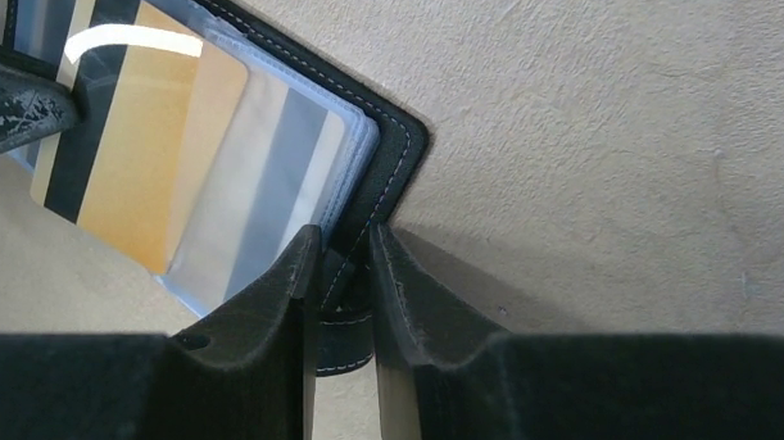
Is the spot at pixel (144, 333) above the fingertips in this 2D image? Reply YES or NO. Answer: NO
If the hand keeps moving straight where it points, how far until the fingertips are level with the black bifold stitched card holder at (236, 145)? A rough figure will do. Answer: 1 inch
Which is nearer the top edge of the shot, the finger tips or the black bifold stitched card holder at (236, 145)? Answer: the black bifold stitched card holder at (236, 145)
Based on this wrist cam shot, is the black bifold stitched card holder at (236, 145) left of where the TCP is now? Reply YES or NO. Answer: YES
